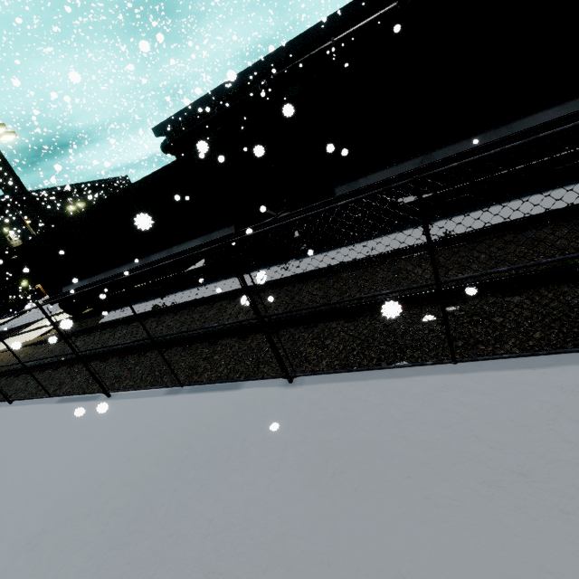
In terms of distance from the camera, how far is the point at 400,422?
3109 mm

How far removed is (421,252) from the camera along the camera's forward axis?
597cm

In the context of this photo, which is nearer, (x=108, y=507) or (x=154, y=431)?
(x=108, y=507)

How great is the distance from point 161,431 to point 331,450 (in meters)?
2.53

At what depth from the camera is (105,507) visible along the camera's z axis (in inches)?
136

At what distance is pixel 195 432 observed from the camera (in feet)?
12.8

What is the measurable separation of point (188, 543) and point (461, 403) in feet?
10.2

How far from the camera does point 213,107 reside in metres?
24.9

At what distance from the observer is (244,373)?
15.4ft

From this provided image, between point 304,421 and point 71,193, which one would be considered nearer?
point 304,421

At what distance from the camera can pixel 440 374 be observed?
3.27 metres

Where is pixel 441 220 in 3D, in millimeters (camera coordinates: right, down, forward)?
(3811, -1741, 7281)

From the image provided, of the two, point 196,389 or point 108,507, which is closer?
point 108,507

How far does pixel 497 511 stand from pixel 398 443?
0.88 m

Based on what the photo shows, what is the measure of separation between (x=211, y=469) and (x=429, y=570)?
2292 mm

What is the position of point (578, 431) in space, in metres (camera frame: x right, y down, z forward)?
(2.44, 1.20, 2.45)

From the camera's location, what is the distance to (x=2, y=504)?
4098 mm

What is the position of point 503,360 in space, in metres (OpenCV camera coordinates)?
(2.30, 0.76, 3.11)

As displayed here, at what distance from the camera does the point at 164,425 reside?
430cm

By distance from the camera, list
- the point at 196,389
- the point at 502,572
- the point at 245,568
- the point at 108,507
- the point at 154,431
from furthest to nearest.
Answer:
the point at 196,389
the point at 154,431
the point at 108,507
the point at 245,568
the point at 502,572

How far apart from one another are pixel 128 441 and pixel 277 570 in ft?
9.57

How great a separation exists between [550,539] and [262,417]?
9.02 feet

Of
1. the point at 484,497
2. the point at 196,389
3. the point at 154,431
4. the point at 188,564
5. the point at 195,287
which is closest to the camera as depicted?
the point at 484,497
